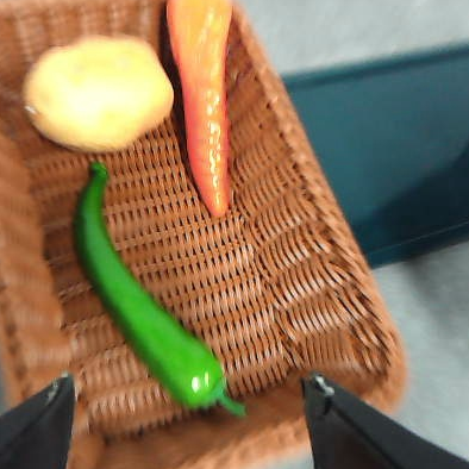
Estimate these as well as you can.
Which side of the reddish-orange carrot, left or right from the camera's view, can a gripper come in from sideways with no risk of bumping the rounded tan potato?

right

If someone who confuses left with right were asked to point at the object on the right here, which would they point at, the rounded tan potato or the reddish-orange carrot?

the rounded tan potato

